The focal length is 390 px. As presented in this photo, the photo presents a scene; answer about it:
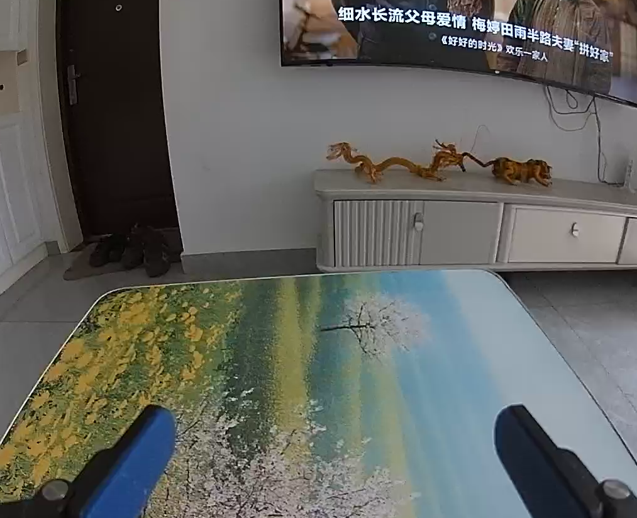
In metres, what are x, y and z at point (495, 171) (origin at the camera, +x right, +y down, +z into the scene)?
(0.663, -0.344, 1.331)

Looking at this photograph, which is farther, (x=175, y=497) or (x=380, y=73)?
(x=380, y=73)

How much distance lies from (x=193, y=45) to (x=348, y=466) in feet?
4.86

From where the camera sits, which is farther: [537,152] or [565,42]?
[537,152]

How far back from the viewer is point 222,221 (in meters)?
1.54

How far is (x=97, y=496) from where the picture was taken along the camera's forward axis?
0.199ft

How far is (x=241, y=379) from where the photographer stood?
346 mm

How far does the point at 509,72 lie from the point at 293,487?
4.856 ft

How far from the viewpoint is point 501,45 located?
1.15 metres

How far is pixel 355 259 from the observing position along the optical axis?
1.28 metres

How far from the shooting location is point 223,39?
1242 millimetres

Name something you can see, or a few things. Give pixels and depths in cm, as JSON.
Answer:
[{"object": "white TV cabinet", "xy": [498, 230], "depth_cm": 123.1}, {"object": "dark door", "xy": [114, 85], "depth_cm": 179.4}]

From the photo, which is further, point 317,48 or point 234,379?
point 317,48

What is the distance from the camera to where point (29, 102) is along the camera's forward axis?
1637mm

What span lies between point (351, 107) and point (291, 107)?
0.22m

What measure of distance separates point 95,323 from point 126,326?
5.5cm

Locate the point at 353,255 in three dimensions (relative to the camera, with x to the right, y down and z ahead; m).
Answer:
(0.116, -0.013, 1.272)

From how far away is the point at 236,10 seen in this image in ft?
3.92
